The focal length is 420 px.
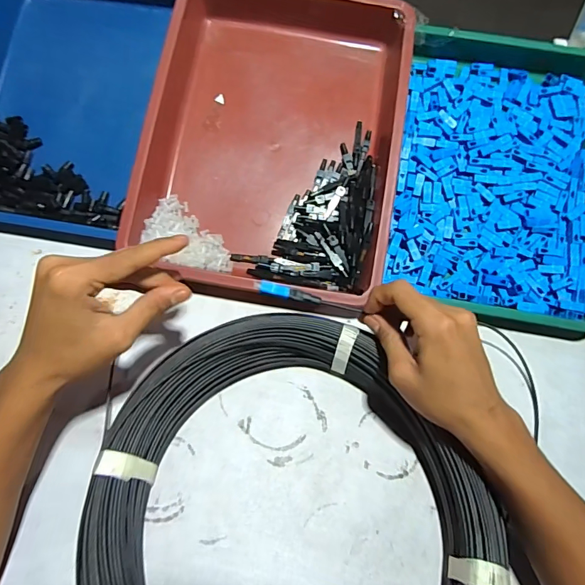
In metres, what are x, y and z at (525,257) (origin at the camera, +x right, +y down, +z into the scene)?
(0.248, -0.039, 0.458)

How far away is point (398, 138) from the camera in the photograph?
0.438 metres

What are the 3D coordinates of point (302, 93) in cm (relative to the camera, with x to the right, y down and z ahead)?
(1.2, -24.1, 49.6)

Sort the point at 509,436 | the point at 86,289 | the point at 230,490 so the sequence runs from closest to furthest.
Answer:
the point at 86,289, the point at 509,436, the point at 230,490

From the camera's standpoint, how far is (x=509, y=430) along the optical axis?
312 millimetres

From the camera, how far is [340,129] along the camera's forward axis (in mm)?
486

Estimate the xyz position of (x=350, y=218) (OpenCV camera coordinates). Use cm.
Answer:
(6.2, -8.0, 45.2)

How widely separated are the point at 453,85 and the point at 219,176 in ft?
0.958

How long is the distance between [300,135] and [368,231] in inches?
5.71

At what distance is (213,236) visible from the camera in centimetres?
46.1

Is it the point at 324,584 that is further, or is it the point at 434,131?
the point at 434,131

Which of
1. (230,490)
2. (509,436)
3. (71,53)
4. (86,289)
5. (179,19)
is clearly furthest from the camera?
(71,53)

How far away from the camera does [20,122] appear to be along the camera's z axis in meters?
0.483

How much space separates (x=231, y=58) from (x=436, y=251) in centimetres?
33.4

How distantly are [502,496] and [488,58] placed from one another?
18.31 inches

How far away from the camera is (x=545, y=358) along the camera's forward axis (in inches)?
17.67

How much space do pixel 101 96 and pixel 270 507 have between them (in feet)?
1.592

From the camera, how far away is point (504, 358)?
442 millimetres

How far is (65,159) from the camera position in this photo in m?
0.477

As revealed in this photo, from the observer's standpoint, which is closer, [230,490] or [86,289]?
[86,289]

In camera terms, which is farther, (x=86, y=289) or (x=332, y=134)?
(x=332, y=134)

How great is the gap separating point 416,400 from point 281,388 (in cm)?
13.1

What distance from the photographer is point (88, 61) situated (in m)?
0.497
